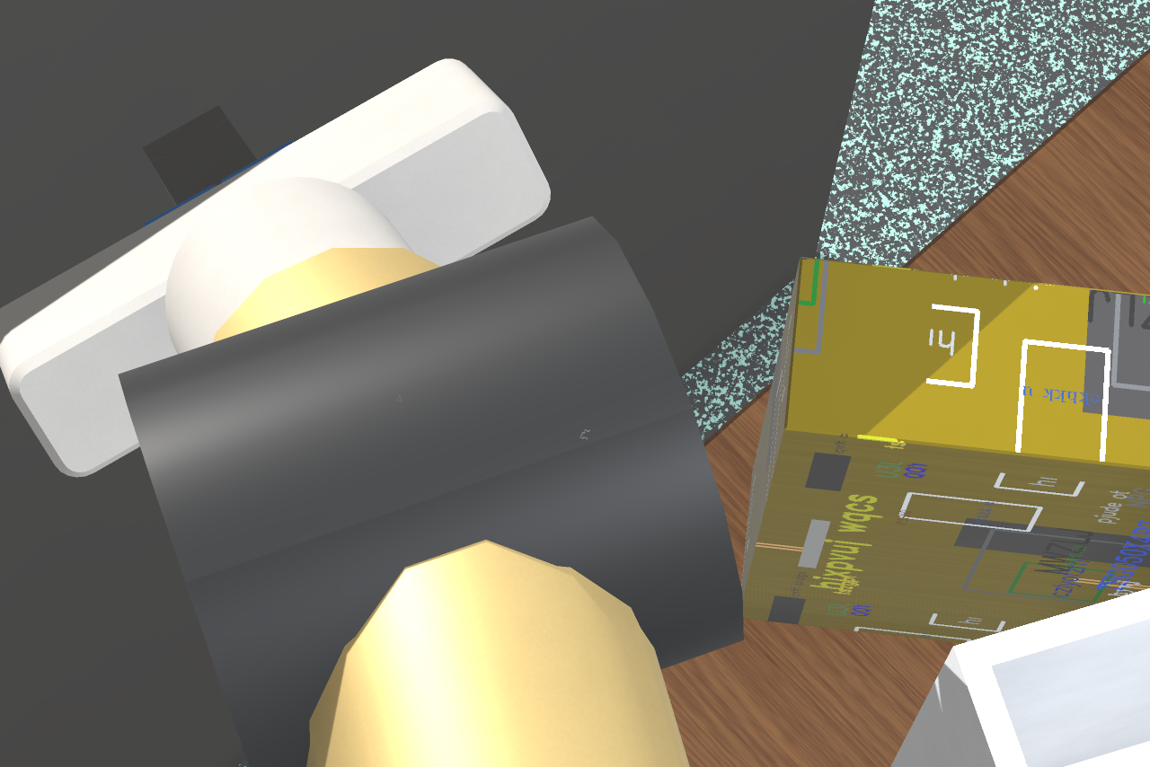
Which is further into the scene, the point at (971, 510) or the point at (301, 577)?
The point at (971, 510)

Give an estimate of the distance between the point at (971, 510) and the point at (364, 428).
15 inches

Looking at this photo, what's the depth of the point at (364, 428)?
24 inches

